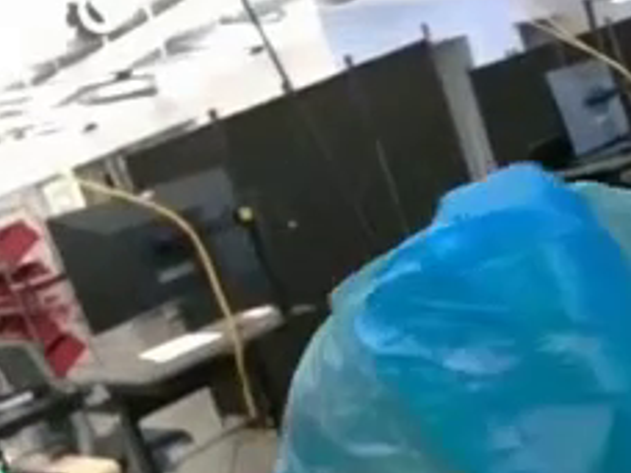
Operator: How far from the camera would you say point (15, 430) is, in m? Just the number.
Robot: 2.70
Operator: Is it point (538, 443) or point (211, 269) that's farther from the camera?
Robot: point (211, 269)
Operator: How far off is point (125, 277) from whoever took this picture, in m? Just the number.
Robot: 3.00
Operator: Distance, point (214, 377) to point (214, 277), in m? Just the number.
Robot: 0.32
Operator: Estimate how far from the lens point (593, 109) is. Answer in m. Just the number.
Robot: 4.10
Operator: Please report the distance between the lens and point (214, 377). Answer in m. Just the number.
Robot: 3.00
Operator: For this image, determine the depth of point (214, 277). Answer in m. Just the number.
Robot: 2.99
Operator: Please give distance of point (125, 277) from point (15, 430). Answer in m. Just the number.
Robot: 0.57
